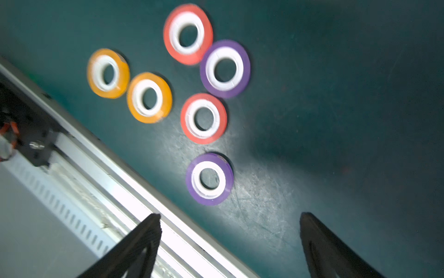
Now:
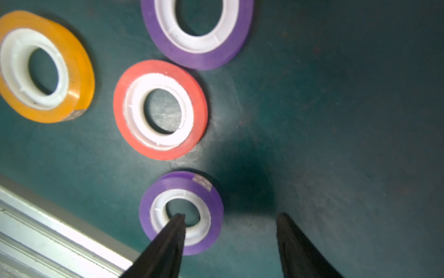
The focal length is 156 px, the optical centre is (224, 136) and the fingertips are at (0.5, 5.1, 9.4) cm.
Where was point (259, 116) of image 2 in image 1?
[254, 123]
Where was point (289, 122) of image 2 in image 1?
[271, 126]
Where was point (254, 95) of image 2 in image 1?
[251, 111]
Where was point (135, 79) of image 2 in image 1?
[192, 102]
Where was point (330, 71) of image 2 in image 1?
[292, 98]
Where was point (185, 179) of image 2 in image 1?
[213, 156]
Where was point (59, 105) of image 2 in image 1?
[154, 114]
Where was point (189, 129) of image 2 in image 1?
[217, 128]
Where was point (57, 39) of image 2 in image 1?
[160, 84]
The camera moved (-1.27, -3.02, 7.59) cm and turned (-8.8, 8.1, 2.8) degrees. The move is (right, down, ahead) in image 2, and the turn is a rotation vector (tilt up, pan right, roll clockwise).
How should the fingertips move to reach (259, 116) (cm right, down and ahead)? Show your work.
In image 1: (254, 123)
Lens distortion: small
Without the rotation = (254, 123) rotated by (8.8, -8.1, -2.8) degrees = (231, 98)
Shift in x = 231 - 259 = -28 px
Pixels from centre = 231 - 224 = 7 px
Depth = (focal length * move right - pixels from centre * move ahead) / shift = (156 * (-1.27) - 7 * 7.59) / (-28) = (-198.12 - 53.13) / (-28) = -251.25 / (-28) = 9.0 cm
Right of the camera = (x - centre x) * depth / focal length = (259 - 224) * 9.0 / 156 = 2.0 cm
Down from the camera = (y - centre y) * depth / focal length = (116 - 136) * 9.0 / 156 = -1.2 cm
Offset = (right, down, depth) - fingertips = (2.0, -1.2, 9.0) - (0.5, 5.1, 9.4) = (1.5, -6.3, -0.4) cm
Would closing now pinch that exact spot? no
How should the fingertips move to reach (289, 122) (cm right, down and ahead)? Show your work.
In image 1: (271, 126)
Lens distortion: small
Without the rotation = (271, 126) rotated by (8.8, -8.1, -2.8) degrees = (247, 100)
Shift in x = 247 - 289 = -42 px
Pixels from centre = 247 - 224 = 23 px
Depth = (focal length * move right - pixels from centre * move ahead) / shift = (156 * (-1.27) - 23 * 7.59) / (-42) = (-198.12 - 174.57) / (-42) = -372.69 / (-42) = 8.9 cm
Right of the camera = (x - centre x) * depth / focal length = (289 - 224) * 8.9 / 156 = 3.7 cm
Down from the camera = (y - centre y) * depth / focal length = (122 - 136) * 8.9 / 156 = -0.8 cm
Offset = (right, down, depth) - fingertips = (3.7, -0.8, 8.9) - (0.5, 5.1, 9.4) = (3.2, -5.9, -0.5) cm
Would closing now pinch that exact spot? no
